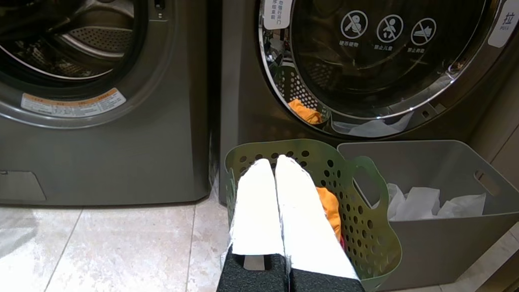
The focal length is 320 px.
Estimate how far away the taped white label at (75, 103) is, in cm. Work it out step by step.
True size ≈ 24.9 cm
Edges: (21, 107), (125, 101)
Size in pixels = sqrt((125 - 21)^2 + (107 - 101)^2) = 104 px
Distance from the camera = focal length * true size / size in pixels = 320 * 24.9 / 104 = 76.6 cm
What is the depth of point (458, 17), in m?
0.666
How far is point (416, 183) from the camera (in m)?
0.924
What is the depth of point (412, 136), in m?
0.834
